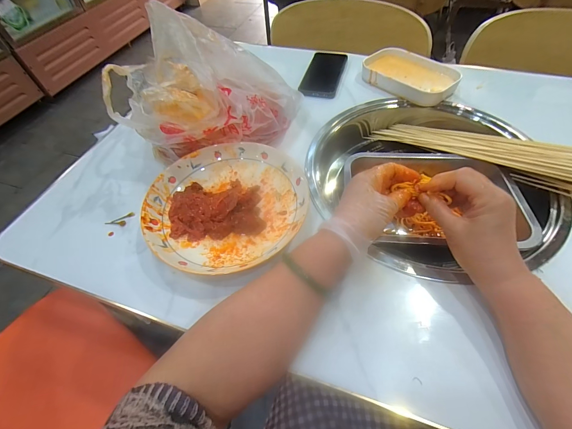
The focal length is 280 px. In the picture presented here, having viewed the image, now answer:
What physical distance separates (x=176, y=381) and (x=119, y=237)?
0.852 feet

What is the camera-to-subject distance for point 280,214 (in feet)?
1.333

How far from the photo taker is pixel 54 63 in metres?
2.106

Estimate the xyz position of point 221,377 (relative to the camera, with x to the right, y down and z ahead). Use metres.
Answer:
(-0.057, 0.146, 0.248)

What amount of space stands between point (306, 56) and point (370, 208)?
53.9 cm

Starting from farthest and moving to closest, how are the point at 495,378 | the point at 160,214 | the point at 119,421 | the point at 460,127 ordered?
the point at 460,127, the point at 160,214, the point at 495,378, the point at 119,421

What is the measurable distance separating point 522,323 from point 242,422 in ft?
2.976

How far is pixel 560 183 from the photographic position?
1.348 feet

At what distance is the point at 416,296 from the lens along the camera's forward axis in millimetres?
329

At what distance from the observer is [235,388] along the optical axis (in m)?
0.253

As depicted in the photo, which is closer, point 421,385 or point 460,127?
point 421,385

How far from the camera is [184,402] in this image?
23.0 cm

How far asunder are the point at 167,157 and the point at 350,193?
12.78 inches

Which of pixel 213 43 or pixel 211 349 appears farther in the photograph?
pixel 213 43

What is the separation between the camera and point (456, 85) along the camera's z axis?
567 millimetres

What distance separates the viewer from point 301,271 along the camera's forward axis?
0.962 feet

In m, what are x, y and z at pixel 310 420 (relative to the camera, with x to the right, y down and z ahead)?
(0.039, 0.326, 0.436)

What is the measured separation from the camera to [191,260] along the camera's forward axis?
1.194 ft

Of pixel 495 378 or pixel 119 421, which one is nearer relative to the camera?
pixel 119 421

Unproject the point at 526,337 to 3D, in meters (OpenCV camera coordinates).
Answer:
(0.227, 0.116, 0.258)

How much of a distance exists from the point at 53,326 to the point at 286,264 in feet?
2.181

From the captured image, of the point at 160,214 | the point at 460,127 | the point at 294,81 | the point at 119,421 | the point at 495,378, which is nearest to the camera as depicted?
the point at 119,421

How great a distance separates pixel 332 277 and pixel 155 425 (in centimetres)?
19.3
